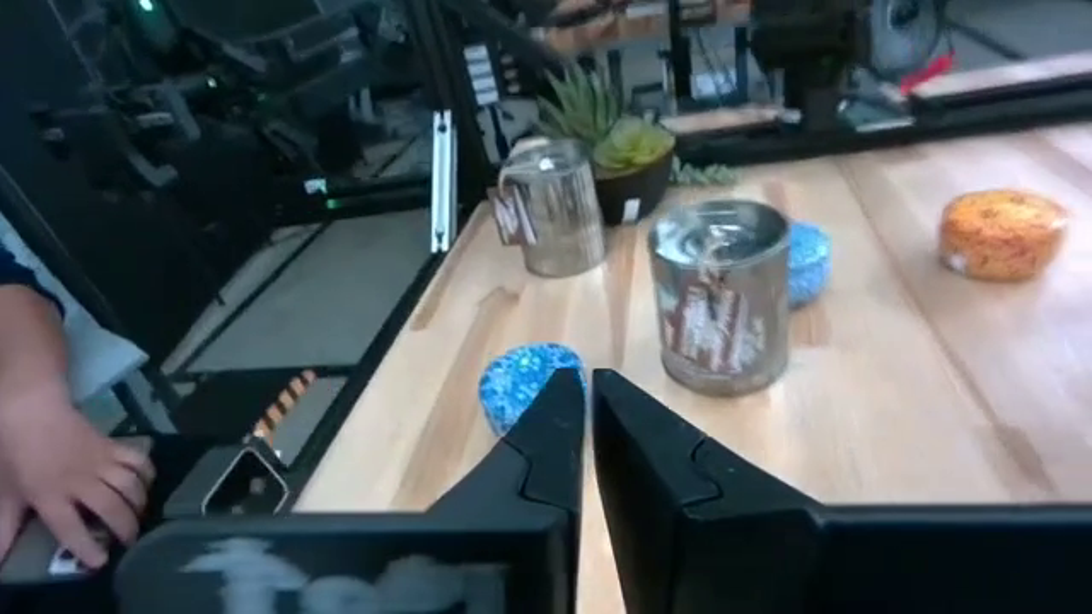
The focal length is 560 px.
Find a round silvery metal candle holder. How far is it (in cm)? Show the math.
Location: (719, 241)
Edges: (719, 202), (719, 394)
Size in pixels = 394 - 202 = 192 px
Physical size ≈ 11.1 cm
Depth = focal length · physical size / size in pixels = 560 · 11.1 / 192 = 32.4 cm
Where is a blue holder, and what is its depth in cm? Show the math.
Location: (517, 374)
Edges: (483, 405), (577, 357)
Size in pixels = √((577 - 483)² + (405 - 357)²) = 106 px
Physical size ≈ 6.0 cm
Depth = focal length · physical size / size in pixels = 560 · 6.0 / 106 = 31.7 cm
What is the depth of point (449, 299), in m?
0.479
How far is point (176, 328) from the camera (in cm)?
235.2
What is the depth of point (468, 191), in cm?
62.5
